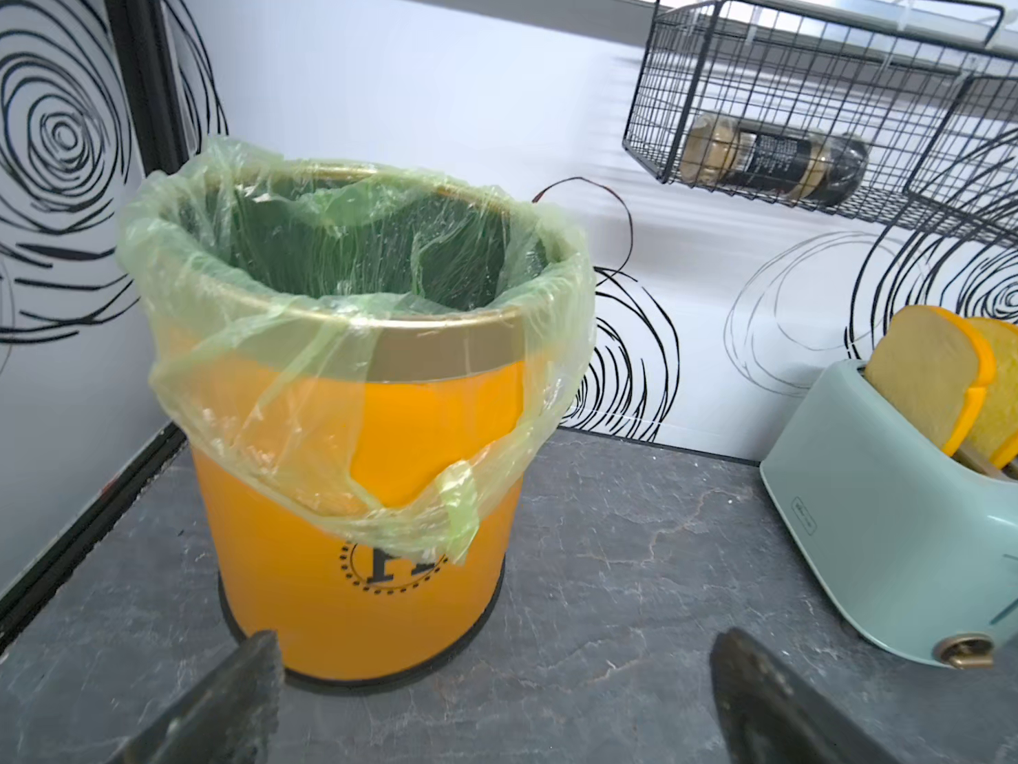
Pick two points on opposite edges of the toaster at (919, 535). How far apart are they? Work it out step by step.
Actual size ≈ 15.5 cm
Opposite edges: (857, 630), (966, 465)
Apparent size = √((966 - 857)² + (630 - 465)²) = 198 px
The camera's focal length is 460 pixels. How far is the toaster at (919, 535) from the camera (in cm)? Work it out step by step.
Depth = focal length × actual size / apparent size = 460 × 15.5 / 198 = 36.0 cm
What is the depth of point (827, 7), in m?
0.349
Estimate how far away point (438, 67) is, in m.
0.431
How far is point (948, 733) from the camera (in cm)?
36.1
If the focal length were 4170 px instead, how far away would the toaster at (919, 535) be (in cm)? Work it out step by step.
Depth = focal length × actual size / apparent size = 4170 × 15.5 / 198 = 326.4 cm
